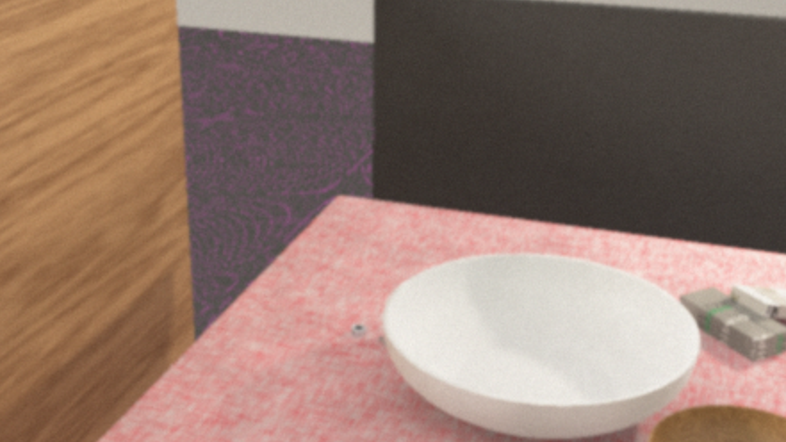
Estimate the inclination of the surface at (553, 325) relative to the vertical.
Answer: 61°.
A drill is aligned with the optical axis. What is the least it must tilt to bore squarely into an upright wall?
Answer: 23°.
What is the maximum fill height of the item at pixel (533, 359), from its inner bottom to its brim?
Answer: 6.1 centimeters.
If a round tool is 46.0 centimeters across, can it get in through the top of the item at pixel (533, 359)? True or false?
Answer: False.
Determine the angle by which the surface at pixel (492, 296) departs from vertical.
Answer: 44°.
